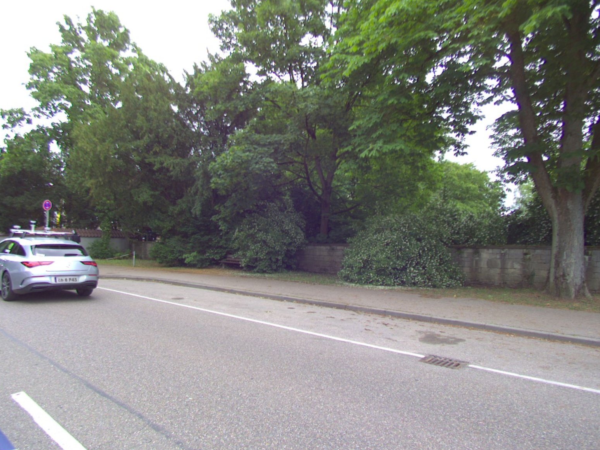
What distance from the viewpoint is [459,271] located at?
1277cm

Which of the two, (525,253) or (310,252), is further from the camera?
(310,252)

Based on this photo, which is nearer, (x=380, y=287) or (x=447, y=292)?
(x=447, y=292)

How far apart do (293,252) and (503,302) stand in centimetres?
966

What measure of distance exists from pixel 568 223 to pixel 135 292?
39.2 ft

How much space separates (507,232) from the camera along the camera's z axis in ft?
44.6

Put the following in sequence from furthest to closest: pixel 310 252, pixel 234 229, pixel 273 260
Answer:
pixel 234 229 → pixel 310 252 → pixel 273 260

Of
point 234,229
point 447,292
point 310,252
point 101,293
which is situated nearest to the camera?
point 101,293

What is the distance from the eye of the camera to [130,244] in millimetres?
25686

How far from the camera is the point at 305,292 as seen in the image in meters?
11.5

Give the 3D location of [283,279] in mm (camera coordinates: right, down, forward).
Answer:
(-638, 1985, 14579)

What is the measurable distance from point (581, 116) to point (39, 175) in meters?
29.3

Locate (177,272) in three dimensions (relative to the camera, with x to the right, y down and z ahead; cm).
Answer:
(-549, 208, 1717)

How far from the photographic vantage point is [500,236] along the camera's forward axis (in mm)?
13493

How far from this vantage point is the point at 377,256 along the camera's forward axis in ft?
40.4

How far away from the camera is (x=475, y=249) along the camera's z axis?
529 inches

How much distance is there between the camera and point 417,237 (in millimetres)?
12816

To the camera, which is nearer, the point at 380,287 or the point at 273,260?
the point at 380,287

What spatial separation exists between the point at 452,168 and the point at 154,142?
5201 cm

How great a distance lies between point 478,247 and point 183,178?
531 inches

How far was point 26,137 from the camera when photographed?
2404 centimetres

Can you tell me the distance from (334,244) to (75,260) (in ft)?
36.4

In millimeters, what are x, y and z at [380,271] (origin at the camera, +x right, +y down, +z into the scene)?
(2582, 1455, 12569)
